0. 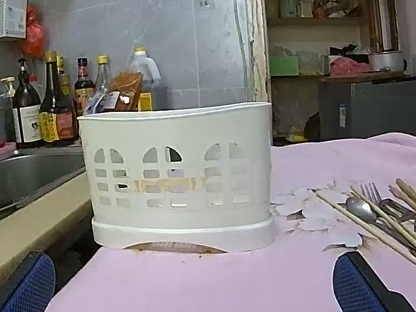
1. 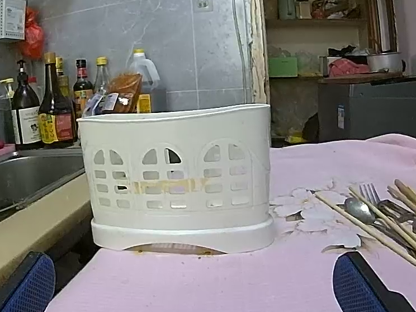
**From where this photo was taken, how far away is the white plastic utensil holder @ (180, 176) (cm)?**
29.8 cm.

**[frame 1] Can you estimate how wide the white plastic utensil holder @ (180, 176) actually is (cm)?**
11.8 cm.

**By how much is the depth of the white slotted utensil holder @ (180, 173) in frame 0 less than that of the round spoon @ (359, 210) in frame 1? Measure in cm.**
5.6 cm.

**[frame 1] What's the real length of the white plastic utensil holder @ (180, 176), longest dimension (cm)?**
17.4 cm.

